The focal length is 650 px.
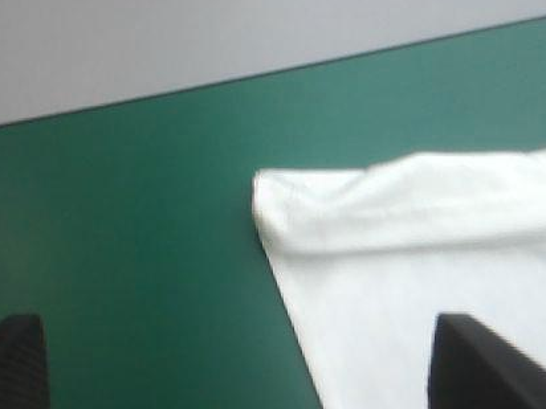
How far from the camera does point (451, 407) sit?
0.365 feet

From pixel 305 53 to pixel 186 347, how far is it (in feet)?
0.618

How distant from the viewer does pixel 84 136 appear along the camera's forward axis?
1.255 ft

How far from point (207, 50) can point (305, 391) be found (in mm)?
213

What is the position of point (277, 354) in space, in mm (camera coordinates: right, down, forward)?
(2, 73, 323)

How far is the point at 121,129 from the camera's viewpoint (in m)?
0.382

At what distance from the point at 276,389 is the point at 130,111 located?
0.597ft

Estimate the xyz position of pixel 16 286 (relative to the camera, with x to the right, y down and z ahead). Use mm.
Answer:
(-138, 44, 349)

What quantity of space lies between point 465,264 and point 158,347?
0.521ft

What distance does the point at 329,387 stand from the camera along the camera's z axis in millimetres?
314

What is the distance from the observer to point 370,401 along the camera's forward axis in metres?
0.310

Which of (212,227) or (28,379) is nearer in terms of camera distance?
(28,379)

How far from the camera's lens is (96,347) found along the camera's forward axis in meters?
0.332

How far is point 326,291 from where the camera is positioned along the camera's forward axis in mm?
332

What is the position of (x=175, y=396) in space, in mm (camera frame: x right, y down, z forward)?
(-47, 93, 319)

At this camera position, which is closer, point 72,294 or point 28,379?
point 28,379

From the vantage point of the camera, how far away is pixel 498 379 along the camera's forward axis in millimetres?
95

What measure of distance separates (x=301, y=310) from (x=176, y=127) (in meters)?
0.130

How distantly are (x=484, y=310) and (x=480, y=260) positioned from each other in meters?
0.026

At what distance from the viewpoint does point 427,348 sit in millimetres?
318
